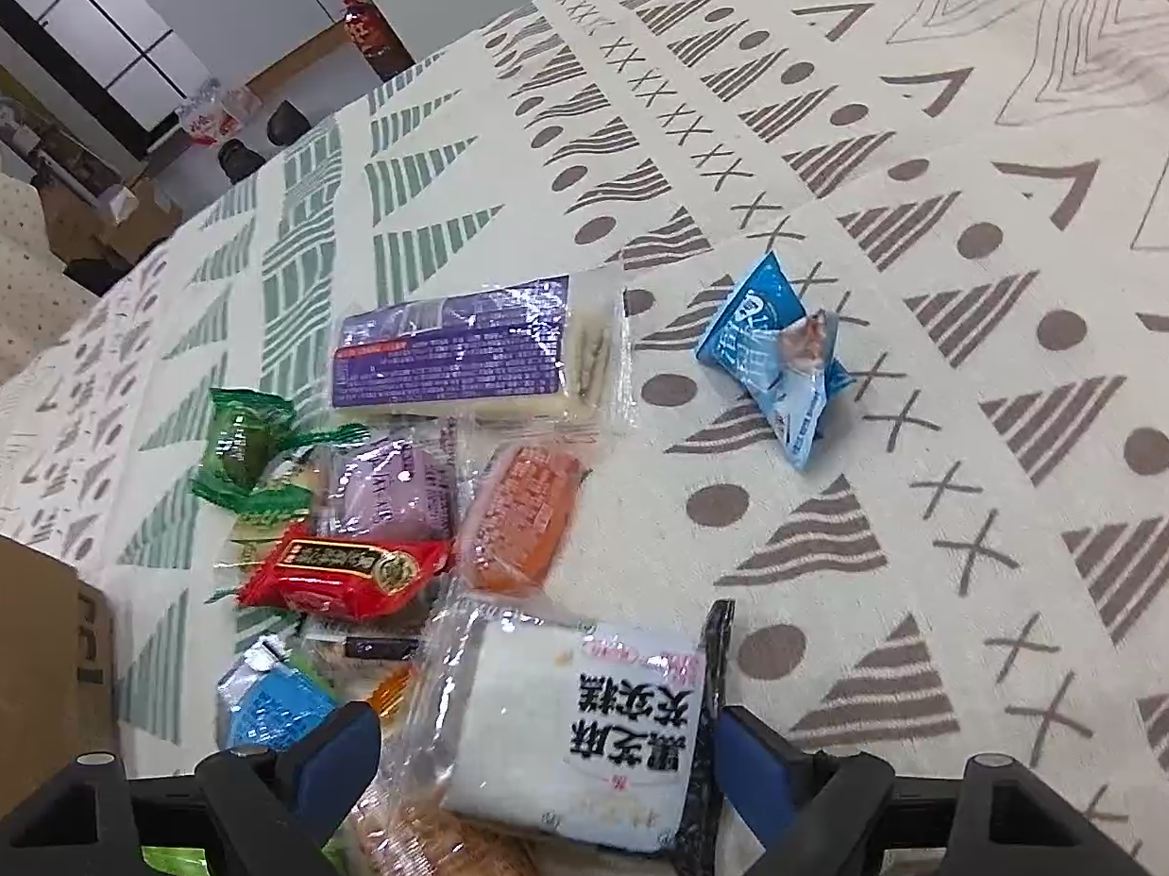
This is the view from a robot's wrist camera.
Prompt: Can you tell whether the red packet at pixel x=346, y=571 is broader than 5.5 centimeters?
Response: No.

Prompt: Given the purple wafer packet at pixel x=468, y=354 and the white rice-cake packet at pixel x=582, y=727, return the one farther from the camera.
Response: purple wafer packet

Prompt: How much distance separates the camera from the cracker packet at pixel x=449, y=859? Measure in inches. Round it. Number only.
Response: 6

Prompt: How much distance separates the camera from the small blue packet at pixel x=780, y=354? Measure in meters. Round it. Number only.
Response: 0.18

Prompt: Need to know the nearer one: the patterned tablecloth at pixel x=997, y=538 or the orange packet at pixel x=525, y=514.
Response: patterned tablecloth

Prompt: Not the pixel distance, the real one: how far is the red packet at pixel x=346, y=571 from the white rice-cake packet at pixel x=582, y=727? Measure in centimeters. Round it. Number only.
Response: 9

